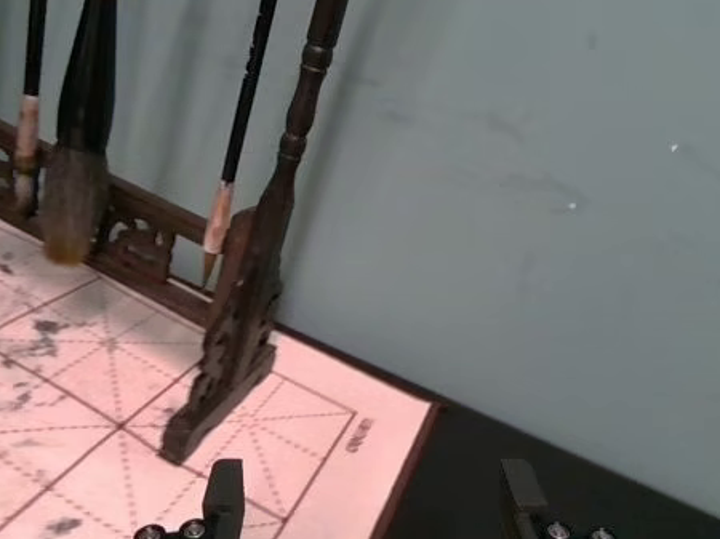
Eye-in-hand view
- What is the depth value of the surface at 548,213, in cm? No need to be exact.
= 39
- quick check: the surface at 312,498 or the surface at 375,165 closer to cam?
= surface at 312,498
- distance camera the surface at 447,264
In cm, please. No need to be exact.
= 42
